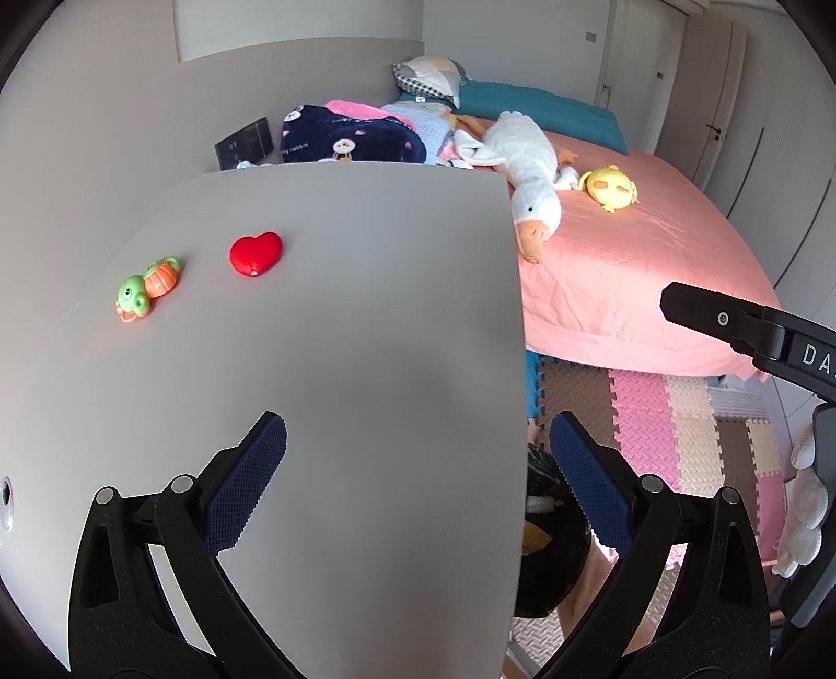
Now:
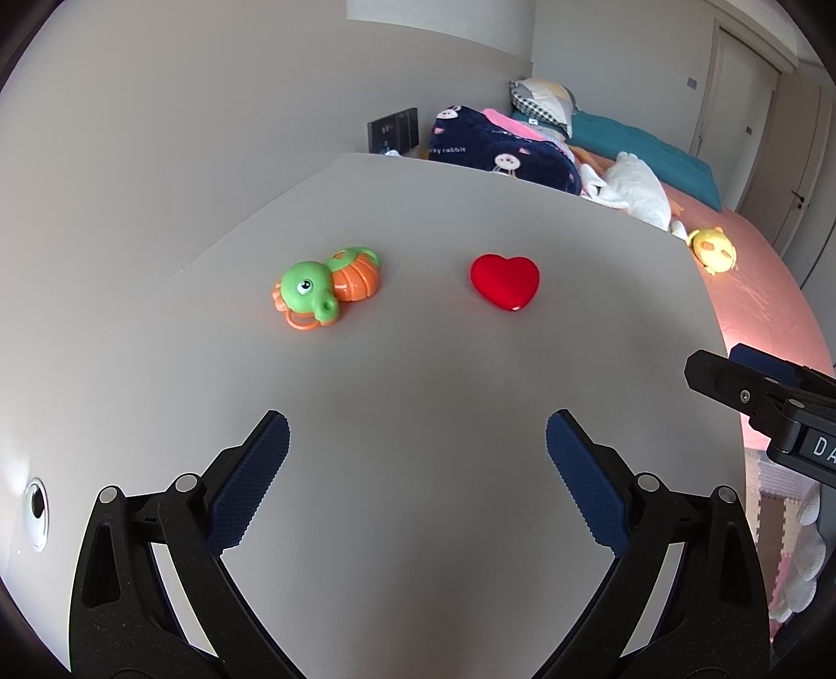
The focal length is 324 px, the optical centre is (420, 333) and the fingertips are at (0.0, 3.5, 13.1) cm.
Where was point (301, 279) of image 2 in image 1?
[125, 288]
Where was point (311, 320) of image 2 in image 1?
[133, 315]
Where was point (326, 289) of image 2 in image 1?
[139, 292]
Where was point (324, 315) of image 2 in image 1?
[138, 310]
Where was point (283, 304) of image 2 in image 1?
[120, 308]
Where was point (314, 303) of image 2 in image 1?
[132, 303]
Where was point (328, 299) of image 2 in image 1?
[139, 298]
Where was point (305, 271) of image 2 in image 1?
[128, 282]
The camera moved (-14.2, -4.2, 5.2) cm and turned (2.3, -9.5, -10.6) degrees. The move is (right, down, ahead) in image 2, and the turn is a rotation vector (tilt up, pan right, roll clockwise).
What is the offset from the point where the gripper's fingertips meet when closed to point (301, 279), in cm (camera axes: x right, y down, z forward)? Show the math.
In image 1: (125, 288)
Lens distortion: too large to triangulate
Depth ≈ 18.5 cm
Right of the camera ≈ -7.2 cm
Down from the camera ≈ -3.3 cm
From the fingertips = (right, down, depth) - fingertips = (-7.2, -3.3, 18.5) - (0.0, 3.5, 13.1) = (-7.2, -6.8, 5.4) cm
Between the fingers? no
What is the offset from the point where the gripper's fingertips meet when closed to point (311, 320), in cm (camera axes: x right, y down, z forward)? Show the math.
In image 1: (133, 315)
Lens distortion: too large to triangulate
Depth ≈ 18.4 cm
Right of the camera ≈ -6.4 cm
Down from the camera ≈ -0.7 cm
From the fingertips = (right, down, depth) - fingertips = (-6.4, -0.7, 18.4) - (0.0, 3.5, 13.1) = (-6.4, -4.2, 5.3) cm
Between the fingers? no
